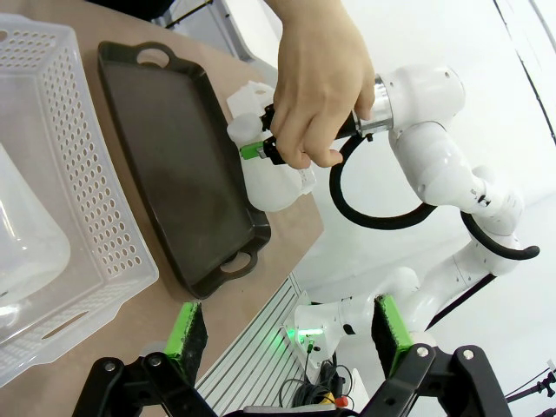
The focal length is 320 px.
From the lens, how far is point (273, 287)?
2.058 feet

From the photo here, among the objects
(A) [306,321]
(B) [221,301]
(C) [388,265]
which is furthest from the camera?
(C) [388,265]

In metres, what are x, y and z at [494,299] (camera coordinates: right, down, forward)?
(1.244, 0.497, 1.454)

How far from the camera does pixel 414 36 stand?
53.24 inches

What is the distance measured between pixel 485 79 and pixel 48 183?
1805 millimetres

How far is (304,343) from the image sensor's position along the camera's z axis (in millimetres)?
925

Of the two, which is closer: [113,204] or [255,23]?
[113,204]

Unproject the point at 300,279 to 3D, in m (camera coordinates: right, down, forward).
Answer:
(0.143, 0.421, 1.952)

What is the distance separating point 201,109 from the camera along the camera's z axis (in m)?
0.583

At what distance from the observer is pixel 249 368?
69.2cm

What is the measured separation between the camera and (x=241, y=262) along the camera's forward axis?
531mm

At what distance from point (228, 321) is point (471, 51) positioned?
5.530 feet

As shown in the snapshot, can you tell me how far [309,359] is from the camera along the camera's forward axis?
3.114 ft

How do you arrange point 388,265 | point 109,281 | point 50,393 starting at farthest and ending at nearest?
1. point 388,265
2. point 109,281
3. point 50,393

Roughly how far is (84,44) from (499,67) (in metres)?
1.775

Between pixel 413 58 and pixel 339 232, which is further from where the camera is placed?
pixel 339 232

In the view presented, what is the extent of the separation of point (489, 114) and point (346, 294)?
1349mm

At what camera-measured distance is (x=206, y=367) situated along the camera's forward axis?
1.275 ft

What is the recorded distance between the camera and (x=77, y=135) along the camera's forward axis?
0.265 m

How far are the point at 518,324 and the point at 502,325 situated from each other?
113 mm

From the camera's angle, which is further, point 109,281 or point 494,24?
point 494,24

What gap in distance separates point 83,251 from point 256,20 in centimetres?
133.7

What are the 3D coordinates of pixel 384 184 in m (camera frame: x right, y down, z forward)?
(0.587, -0.153, 1.659)
